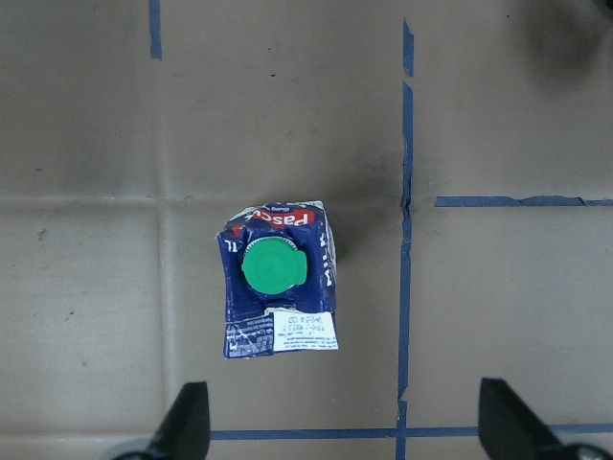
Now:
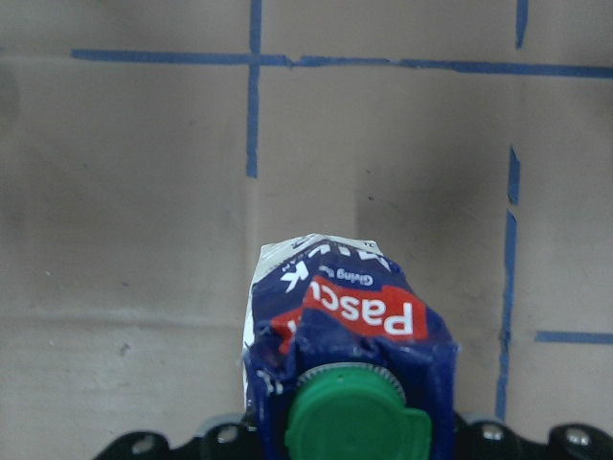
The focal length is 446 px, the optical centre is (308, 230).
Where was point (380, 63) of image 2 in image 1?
out of view
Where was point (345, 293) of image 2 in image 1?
moved
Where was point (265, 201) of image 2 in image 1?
[171, 81]
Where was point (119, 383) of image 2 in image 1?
[39, 268]
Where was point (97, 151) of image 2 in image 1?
[2, 38]
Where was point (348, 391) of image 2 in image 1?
moved
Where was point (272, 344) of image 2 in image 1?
moved
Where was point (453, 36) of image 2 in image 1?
out of view
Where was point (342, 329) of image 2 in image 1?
moved
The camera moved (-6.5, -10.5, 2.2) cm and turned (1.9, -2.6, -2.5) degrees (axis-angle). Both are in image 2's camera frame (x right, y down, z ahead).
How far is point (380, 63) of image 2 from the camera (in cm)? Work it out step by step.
Same point in image 1: out of view, so can't triangulate
Depth by eye ≈ 39.8 cm
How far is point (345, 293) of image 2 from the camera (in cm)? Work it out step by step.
Same point in image 1: it moved, so can't triangulate
Depth by eye ≈ 13.7 cm
